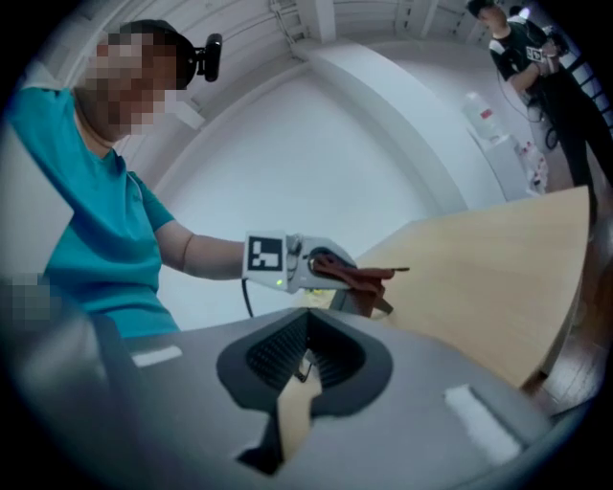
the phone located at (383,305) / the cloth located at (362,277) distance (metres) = 0.10
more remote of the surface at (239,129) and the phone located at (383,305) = surface at (239,129)
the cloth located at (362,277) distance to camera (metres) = 0.25
